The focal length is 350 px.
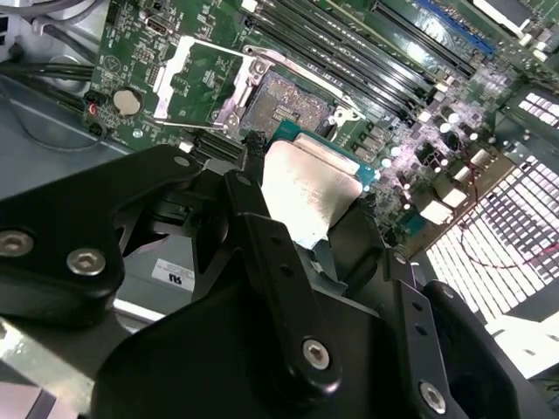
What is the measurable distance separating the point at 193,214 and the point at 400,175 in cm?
24.2

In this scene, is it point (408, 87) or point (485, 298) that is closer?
point (485, 298)

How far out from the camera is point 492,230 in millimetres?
254

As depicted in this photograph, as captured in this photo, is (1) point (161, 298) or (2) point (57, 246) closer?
(2) point (57, 246)

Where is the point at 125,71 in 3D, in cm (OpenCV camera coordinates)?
(-11.5, -10.3, 25.8)

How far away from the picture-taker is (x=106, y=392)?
50 mm

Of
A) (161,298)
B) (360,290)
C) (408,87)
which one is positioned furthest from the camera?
(408,87)

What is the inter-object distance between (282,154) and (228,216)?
0.158ft

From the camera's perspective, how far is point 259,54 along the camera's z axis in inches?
9.74

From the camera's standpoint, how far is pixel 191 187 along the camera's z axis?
103mm

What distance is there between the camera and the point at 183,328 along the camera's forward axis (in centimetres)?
6.3

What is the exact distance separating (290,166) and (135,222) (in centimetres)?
6.7

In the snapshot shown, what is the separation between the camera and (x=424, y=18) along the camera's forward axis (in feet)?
0.756

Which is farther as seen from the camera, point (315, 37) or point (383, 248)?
point (315, 37)

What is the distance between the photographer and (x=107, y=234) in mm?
68

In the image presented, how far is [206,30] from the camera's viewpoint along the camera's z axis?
0.792 ft

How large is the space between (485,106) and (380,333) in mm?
253

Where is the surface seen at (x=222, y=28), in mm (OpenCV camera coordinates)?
(-39, -125, 240)

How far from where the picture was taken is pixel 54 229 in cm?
6.3

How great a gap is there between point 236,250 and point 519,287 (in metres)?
0.212

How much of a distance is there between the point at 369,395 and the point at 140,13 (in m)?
0.253

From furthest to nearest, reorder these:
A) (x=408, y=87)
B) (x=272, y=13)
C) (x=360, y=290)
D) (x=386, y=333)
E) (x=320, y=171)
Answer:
(x=408, y=87), (x=272, y=13), (x=320, y=171), (x=360, y=290), (x=386, y=333)

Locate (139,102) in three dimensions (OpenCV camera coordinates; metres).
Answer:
(-0.107, -0.081, 0.266)
